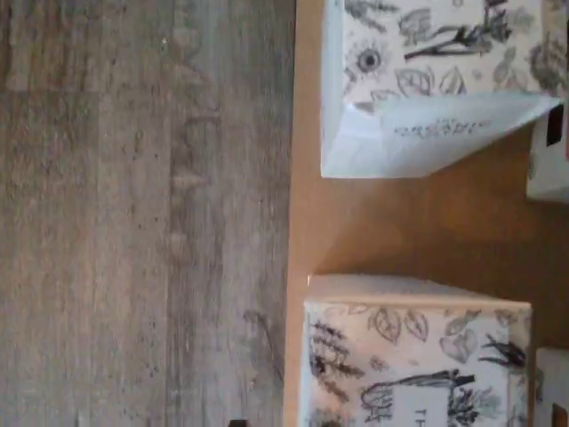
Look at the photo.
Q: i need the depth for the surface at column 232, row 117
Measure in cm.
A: 40.9 cm.
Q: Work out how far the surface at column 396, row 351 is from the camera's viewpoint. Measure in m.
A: 0.145 m.
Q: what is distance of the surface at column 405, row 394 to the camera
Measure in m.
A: 0.144 m.
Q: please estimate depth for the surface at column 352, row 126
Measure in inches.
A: 7.0 in.
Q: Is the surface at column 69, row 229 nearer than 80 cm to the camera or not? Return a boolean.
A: True
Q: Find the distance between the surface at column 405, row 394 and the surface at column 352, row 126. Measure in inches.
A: 3.4 in.
